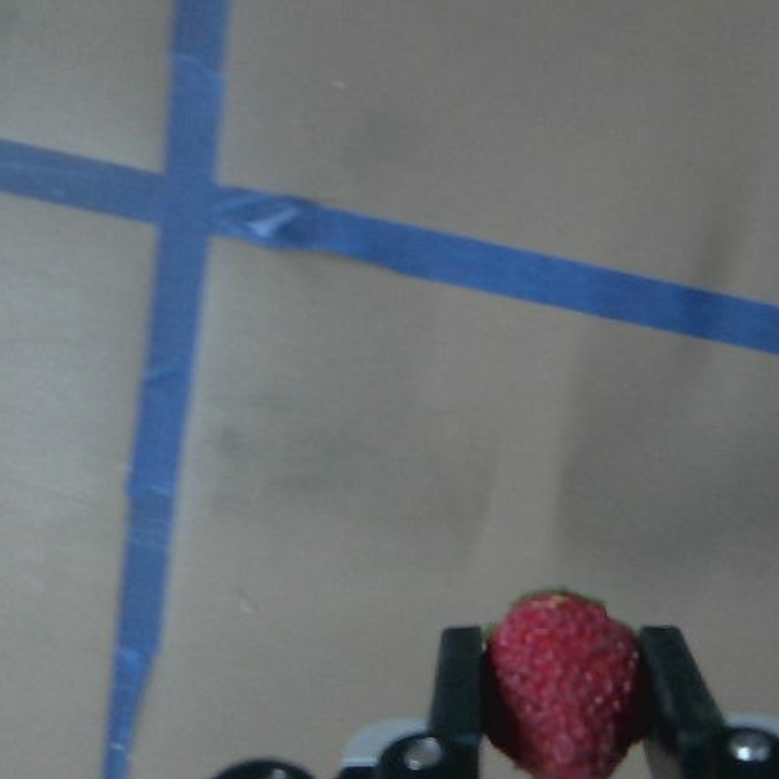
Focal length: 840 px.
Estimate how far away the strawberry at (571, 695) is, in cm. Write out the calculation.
True size ≈ 2.9 cm
Edges: (493, 628), (629, 745)
Size in the image = sqrt((629 - 493)^2 + (745 - 628)^2) = 179 px
Depth = focal length * true size / size in the image = 840 * 2.9 / 179 = 13.6 cm
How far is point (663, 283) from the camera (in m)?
0.173
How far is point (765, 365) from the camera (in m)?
0.179
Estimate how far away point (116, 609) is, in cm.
18.8
